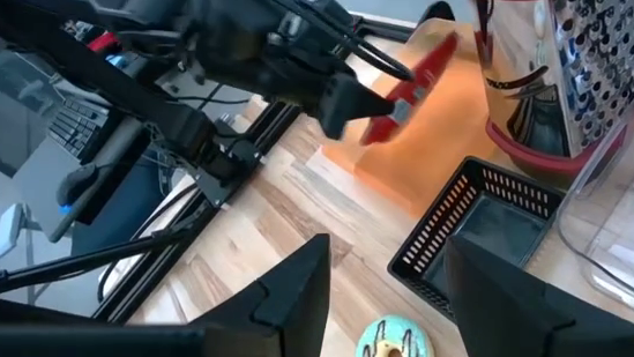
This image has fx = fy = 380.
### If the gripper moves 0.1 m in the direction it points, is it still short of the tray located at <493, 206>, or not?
Yes.

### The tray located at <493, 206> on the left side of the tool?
No.

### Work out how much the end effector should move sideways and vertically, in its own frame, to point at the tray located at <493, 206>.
0.148 m right; 0.115 m down.

